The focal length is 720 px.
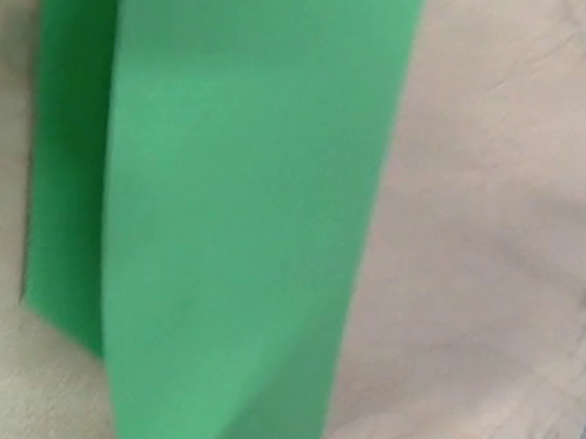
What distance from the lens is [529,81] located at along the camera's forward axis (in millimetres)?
257

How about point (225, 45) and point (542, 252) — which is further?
point (542, 252)

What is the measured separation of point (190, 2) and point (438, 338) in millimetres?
203

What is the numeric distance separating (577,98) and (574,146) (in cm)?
2.9

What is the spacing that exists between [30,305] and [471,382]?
0.866 ft

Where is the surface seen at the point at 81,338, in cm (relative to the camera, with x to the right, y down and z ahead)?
(-4.3, 2.5, 14.8)

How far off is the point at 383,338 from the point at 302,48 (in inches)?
5.12

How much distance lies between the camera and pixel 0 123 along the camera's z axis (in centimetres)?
11.6

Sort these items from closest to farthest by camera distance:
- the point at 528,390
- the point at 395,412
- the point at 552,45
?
the point at 552,45
the point at 395,412
the point at 528,390

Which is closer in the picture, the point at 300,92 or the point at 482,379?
the point at 300,92

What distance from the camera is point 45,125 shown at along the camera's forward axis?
12.1cm

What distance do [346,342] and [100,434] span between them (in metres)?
0.09

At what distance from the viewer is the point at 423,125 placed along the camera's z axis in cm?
21.4

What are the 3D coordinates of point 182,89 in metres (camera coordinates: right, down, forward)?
(-0.020, -0.024, 0.134)

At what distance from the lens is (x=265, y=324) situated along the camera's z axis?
18.1cm

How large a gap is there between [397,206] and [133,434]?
10.7 cm

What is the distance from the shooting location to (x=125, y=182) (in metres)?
0.13

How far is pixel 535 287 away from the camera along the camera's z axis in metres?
0.36

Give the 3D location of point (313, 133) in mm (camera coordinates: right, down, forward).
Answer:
(5, -20, 170)

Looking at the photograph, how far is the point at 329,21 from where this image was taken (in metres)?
0.16

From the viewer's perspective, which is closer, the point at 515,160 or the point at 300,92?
the point at 300,92

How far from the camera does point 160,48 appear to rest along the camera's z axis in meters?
0.13

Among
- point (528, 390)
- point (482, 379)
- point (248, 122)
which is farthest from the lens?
point (528, 390)
